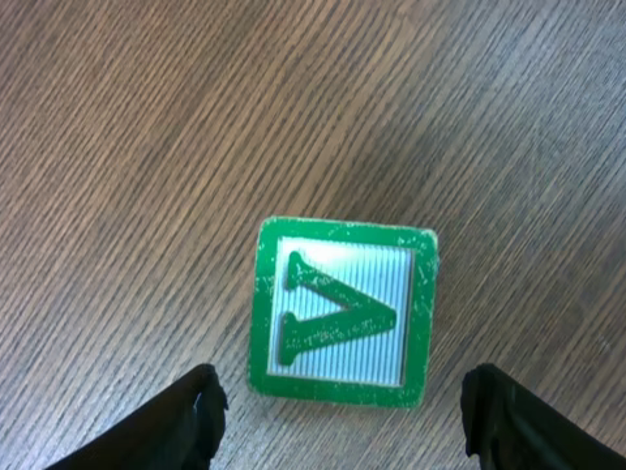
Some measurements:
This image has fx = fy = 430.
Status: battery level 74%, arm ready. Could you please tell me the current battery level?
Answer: 74%
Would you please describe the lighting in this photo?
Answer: The scene is well lit, with a bright sheen on parts of the surface.
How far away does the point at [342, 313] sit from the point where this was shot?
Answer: 2.7 inches.
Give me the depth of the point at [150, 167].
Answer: 5.4 inches from the camera.
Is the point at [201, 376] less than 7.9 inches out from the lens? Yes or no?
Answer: yes
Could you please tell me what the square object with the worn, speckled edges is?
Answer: It looks like a toy alphabet block.
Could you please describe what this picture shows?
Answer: A green-bordered toy block with a green letter V on its face sits on a brown wood-grain surface, with two black gripper fingers at the bottom edge of the view.
